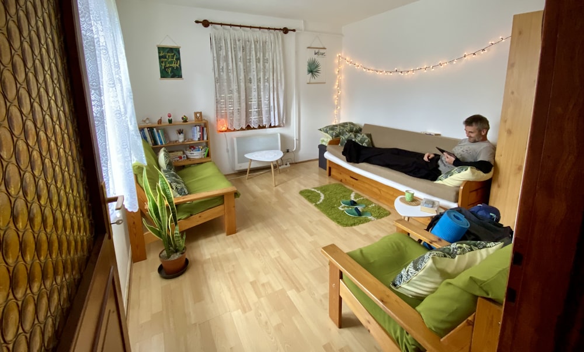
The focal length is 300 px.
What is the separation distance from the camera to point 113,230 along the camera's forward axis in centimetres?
194

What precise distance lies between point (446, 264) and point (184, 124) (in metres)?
3.72

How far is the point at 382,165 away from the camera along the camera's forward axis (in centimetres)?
370

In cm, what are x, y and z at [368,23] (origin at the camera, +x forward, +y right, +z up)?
(469, 119, 235)

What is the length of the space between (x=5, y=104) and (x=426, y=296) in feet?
4.99

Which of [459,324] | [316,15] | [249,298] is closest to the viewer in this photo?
[459,324]

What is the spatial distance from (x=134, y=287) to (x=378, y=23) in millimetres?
4554

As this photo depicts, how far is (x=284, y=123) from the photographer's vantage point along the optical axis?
16.7 feet

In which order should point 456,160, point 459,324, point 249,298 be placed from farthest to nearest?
point 456,160, point 249,298, point 459,324

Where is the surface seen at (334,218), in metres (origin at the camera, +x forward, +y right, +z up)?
(3.26, 0.46, -0.46)

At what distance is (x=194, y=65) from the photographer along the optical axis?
4.19 metres

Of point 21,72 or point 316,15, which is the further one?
point 316,15

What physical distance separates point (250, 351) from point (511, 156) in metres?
2.62

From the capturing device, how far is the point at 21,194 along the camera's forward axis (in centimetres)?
56

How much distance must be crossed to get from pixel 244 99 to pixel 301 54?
127 centimetres

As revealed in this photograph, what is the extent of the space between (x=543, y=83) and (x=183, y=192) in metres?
2.64

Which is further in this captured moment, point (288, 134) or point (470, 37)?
point (288, 134)

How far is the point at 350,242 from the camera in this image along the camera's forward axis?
2.79 metres

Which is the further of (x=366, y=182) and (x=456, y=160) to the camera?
(x=366, y=182)

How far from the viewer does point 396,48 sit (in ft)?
14.1

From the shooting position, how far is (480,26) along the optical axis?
3264mm

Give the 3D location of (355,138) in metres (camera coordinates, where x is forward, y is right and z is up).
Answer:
(4.55, 0.95, 0.56)

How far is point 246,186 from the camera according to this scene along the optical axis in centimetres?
433
